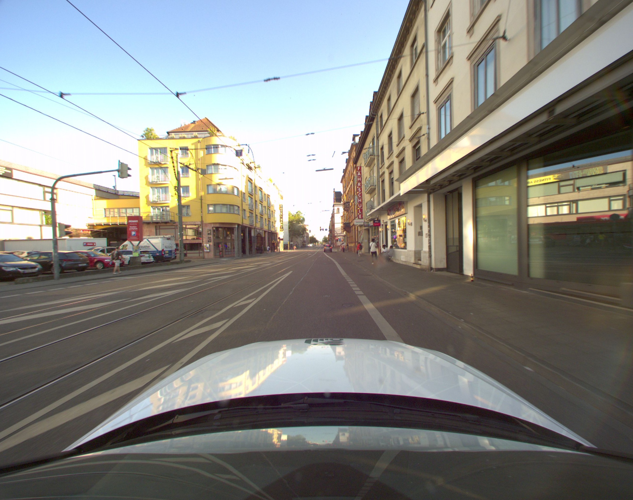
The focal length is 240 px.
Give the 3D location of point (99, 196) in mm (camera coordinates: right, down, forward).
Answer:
(-33385, -7750, 35719)

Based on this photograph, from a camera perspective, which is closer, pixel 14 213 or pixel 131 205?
pixel 14 213

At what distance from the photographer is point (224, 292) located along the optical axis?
8.19 m

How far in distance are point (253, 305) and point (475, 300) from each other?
5.50 m

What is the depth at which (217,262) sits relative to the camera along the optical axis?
2641 centimetres

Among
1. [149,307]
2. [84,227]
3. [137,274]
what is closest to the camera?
[149,307]

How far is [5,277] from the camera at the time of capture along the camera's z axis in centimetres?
1192

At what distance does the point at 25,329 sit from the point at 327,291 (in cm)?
702

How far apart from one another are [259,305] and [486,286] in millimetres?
6468

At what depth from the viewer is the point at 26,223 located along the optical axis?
89.4 ft

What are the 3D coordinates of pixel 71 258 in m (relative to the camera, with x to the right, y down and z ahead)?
(-15.91, 0.64, 15.11)

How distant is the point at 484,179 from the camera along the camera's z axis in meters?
9.31

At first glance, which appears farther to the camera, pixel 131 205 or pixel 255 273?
pixel 131 205

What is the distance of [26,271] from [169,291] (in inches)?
426

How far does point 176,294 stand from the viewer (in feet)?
26.2

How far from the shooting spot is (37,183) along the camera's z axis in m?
28.0

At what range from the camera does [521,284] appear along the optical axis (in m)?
6.15

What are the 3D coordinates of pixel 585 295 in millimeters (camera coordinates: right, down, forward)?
(5376, 940, 4802)

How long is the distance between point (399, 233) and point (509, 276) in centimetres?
1180

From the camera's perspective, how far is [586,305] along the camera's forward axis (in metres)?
4.59

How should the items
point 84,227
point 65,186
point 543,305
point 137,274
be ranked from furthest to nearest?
point 84,227 → point 65,186 → point 137,274 → point 543,305

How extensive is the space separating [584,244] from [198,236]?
4280cm

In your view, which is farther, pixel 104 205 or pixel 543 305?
pixel 104 205
